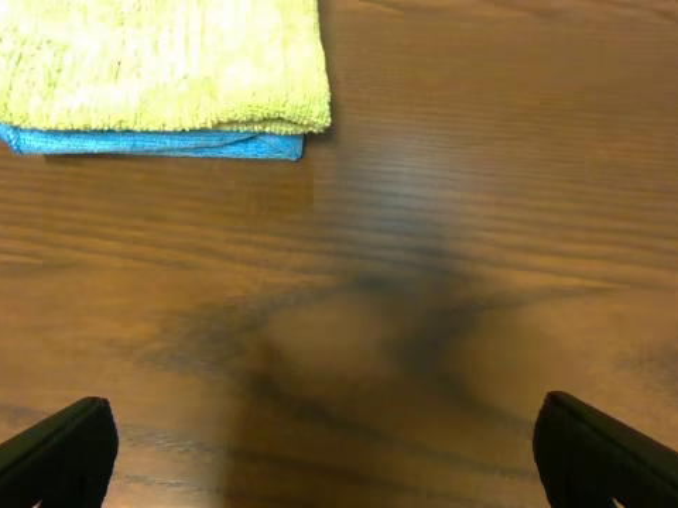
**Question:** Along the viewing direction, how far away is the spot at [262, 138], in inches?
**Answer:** around 8.9 in

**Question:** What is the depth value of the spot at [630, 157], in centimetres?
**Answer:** around 25.1 cm

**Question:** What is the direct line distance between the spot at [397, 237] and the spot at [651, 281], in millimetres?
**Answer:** around 121 mm

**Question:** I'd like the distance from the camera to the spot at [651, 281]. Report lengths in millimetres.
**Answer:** around 221 mm

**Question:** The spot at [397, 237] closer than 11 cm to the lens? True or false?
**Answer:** false

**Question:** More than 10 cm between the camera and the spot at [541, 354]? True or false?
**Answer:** true

